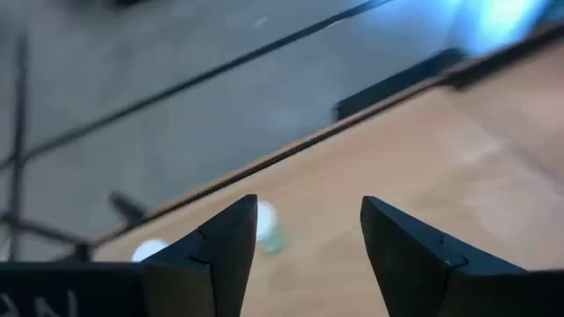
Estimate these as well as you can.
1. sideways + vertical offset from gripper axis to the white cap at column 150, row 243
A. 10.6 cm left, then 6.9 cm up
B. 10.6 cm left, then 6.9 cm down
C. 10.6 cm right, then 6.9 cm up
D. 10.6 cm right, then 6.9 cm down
B. 10.6 cm left, then 6.9 cm down
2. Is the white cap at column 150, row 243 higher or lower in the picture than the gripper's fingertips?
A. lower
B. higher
A. lower
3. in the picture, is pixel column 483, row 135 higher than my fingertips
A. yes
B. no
A. yes
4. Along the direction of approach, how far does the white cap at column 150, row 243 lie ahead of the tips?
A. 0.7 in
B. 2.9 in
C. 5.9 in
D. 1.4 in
B. 2.9 in
